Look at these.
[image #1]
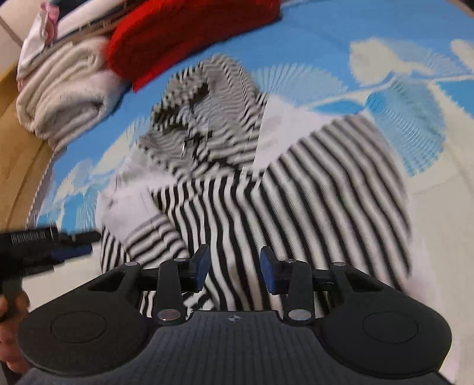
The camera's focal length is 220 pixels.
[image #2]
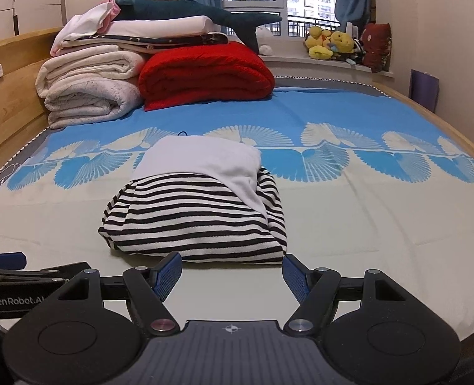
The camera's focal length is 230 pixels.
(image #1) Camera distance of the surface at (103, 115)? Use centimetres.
65.2 cm.
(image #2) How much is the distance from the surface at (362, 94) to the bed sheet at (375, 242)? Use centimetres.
107.8 cm.
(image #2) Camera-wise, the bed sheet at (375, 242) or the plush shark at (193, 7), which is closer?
The bed sheet.
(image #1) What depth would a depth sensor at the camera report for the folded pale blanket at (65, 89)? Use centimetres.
56.2 cm.
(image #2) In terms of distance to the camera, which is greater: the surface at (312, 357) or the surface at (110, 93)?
The surface at (110, 93).
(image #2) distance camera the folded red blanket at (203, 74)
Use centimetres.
84.0 cm.
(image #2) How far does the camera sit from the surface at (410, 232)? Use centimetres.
33.0 cm.
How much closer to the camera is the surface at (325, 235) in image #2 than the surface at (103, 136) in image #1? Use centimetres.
23.5 cm.
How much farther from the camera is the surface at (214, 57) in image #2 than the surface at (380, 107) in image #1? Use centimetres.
56.3 cm.
